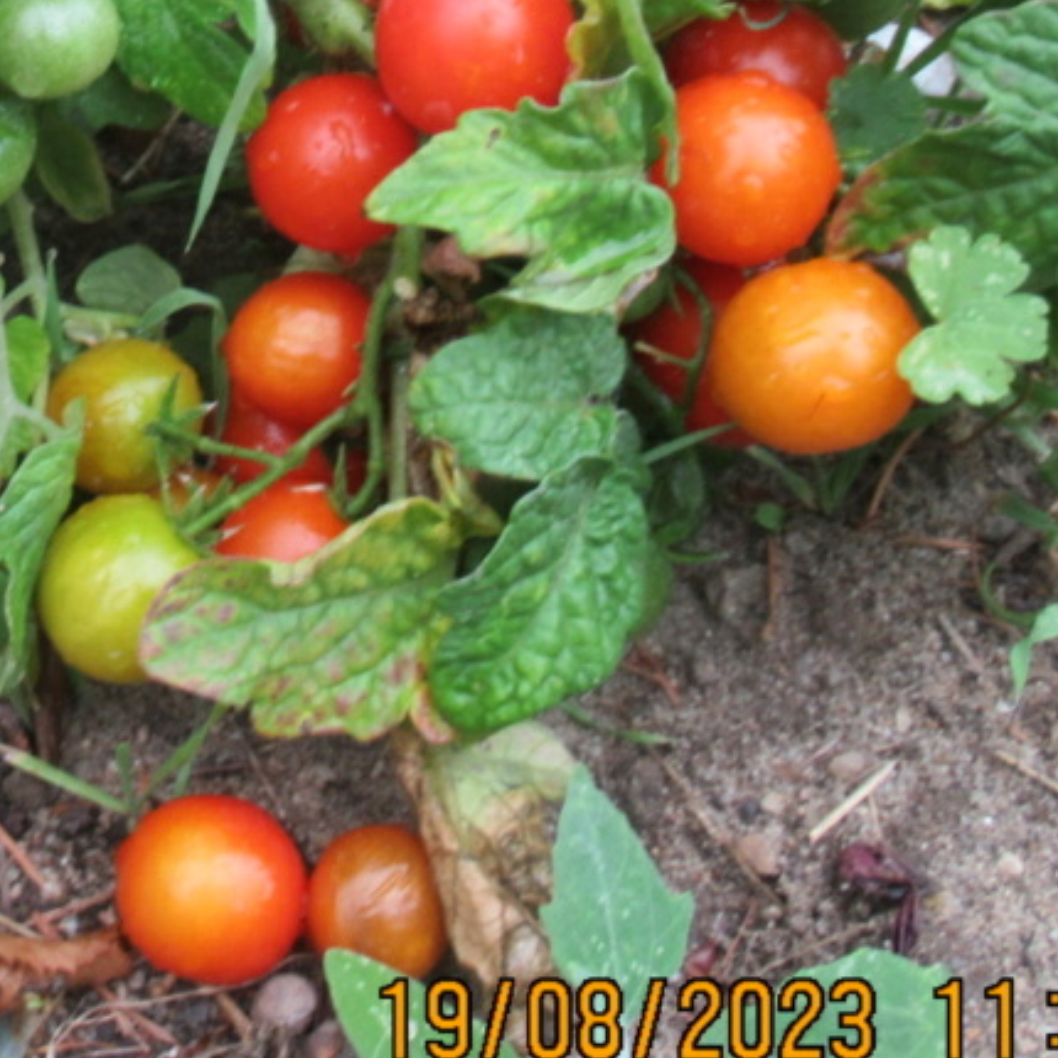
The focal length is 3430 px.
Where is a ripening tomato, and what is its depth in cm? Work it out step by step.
Location: (813, 355)
Endpoints: (727, 412), (904, 298)
Size in the image = √((904 − 727)² + (412 − 298)²) = 211 px
Actual size ≈ 3.2 cm
Depth = focal length × actual size / size in the image = 3430 × 3.2 / 211 = 52.0 cm
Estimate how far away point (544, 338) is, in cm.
51.2
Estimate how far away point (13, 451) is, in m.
0.545
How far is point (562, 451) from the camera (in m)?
0.506
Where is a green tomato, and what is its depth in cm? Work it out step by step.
Location: (109, 581)
Endpoints: (77, 670), (139, 493)
Size in the image = √((139 − 77)² + (670 − 493)²) = 188 px
Actual size ≈ 2.9 cm
Depth = focal length × actual size / size in the image = 3430 × 2.9 / 188 = 52.9 cm
